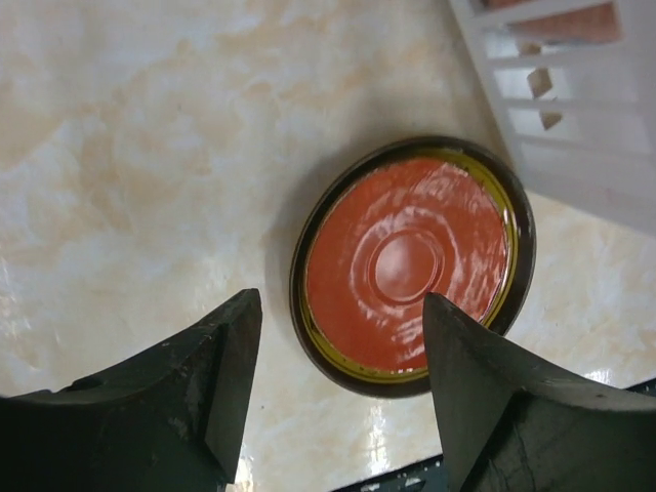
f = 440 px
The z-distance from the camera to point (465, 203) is 23.3 cm.
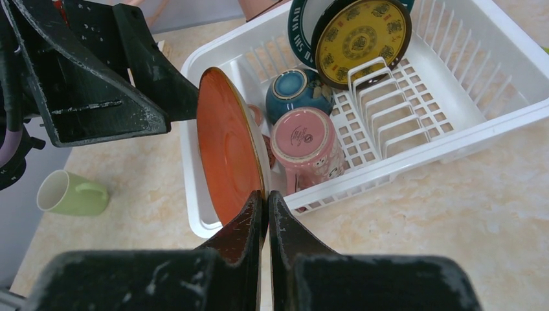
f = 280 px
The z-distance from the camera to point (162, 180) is 57.9 cm.
